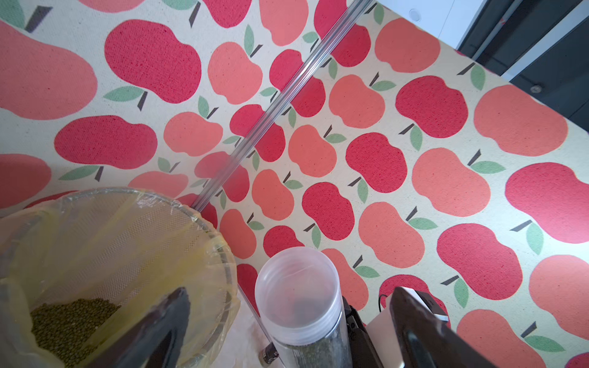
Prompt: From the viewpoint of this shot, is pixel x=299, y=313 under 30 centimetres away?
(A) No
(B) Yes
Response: B

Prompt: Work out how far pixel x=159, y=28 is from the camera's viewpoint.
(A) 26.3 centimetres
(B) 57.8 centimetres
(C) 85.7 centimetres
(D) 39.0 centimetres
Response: D

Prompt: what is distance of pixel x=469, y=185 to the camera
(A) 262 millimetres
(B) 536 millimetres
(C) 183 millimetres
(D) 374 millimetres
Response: B

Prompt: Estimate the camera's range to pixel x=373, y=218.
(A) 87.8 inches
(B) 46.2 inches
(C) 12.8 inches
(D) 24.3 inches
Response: D

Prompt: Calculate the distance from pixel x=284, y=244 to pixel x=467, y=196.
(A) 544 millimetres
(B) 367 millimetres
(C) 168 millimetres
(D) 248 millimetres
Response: A

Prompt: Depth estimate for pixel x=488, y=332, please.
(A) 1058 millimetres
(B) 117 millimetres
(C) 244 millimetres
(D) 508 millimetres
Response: D

